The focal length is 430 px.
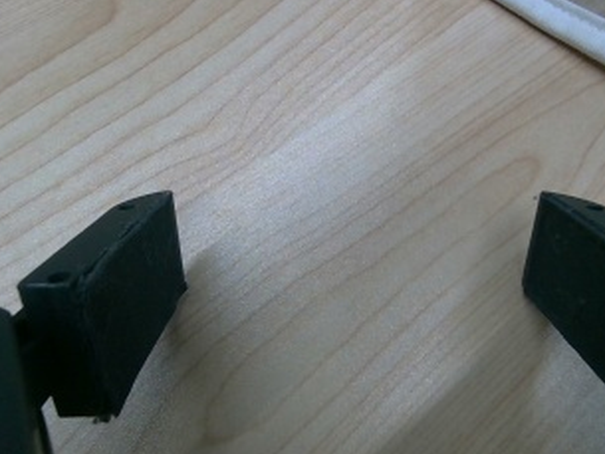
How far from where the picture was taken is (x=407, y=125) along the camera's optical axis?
0.390ft

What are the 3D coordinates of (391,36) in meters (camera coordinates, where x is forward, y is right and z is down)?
(0.132, 0.028, -0.059)

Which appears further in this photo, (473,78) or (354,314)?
(473,78)

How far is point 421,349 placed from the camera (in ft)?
0.310

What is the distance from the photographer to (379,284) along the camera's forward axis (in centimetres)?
10.1

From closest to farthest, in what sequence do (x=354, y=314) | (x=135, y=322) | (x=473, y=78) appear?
(x=135, y=322) < (x=354, y=314) < (x=473, y=78)

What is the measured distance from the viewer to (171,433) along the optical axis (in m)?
0.090

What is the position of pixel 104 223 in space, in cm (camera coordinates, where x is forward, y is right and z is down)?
(8.1, -3.6, -0.1)

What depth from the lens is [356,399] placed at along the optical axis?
91 millimetres

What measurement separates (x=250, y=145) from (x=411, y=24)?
66 millimetres

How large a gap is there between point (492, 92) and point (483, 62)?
0.011 m

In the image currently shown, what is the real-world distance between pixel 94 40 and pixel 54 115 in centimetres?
2.8

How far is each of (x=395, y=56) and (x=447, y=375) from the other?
0.092m

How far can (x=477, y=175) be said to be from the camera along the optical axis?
112 mm

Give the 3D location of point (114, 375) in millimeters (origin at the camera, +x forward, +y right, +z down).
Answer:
(70, -30, 24)

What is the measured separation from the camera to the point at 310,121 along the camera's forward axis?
120 mm

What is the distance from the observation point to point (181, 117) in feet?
0.400

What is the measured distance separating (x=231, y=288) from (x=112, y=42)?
0.087 metres

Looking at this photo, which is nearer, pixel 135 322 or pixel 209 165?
pixel 135 322

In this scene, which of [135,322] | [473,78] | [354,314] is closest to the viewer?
[135,322]

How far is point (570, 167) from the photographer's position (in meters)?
0.112

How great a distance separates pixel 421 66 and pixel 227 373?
0.101 m

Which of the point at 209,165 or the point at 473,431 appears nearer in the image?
the point at 473,431
